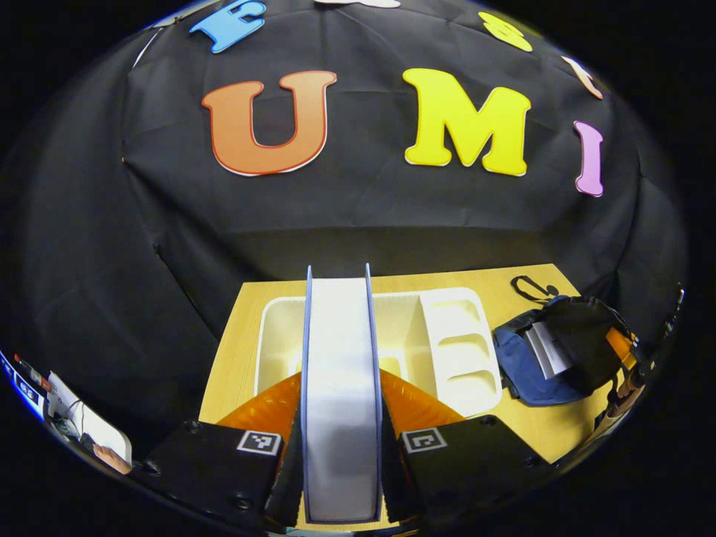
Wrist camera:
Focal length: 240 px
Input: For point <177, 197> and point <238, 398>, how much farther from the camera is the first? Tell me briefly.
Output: The camera's distance to point <177, 197> is greater than its distance to point <238, 398> by 8.9cm.
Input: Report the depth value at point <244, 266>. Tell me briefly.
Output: The estimated depth of point <244, 266> from the camera is 61.3cm.
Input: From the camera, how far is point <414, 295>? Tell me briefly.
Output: Looking through the camera, point <414, 295> is about 36.4cm away.
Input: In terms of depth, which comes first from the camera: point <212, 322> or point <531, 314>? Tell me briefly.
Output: The nearer to the camera, of point <212, 322> and point <531, 314>, is point <531, 314>.
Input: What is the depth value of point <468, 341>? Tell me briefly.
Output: From the lens, point <468, 341> is about 31.3cm away.
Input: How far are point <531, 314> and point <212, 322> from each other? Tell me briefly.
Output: The distance separating point <531, 314> and point <212, 322> is roughly 98.9cm.
